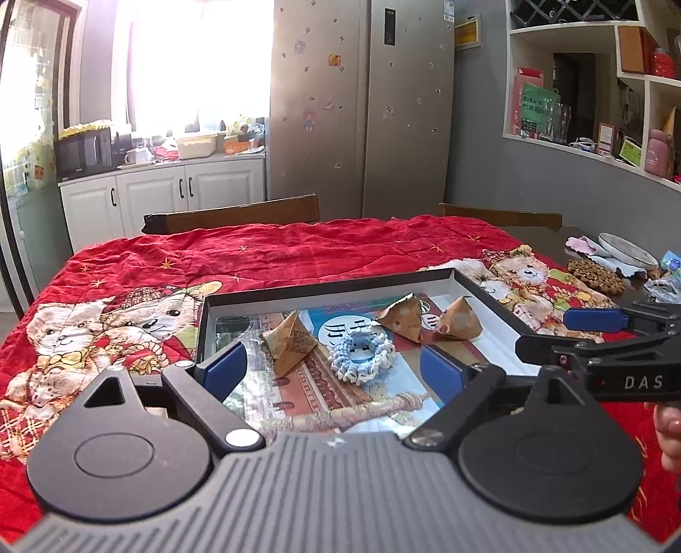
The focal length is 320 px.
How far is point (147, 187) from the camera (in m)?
1.537
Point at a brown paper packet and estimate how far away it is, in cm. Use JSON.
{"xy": [289, 342], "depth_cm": 26.8}
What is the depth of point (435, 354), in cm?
12.7
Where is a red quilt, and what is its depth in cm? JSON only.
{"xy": [93, 317], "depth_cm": 32.4}
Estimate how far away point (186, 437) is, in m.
0.057
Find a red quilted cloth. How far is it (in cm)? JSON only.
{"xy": [251, 256], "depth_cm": 49.3}
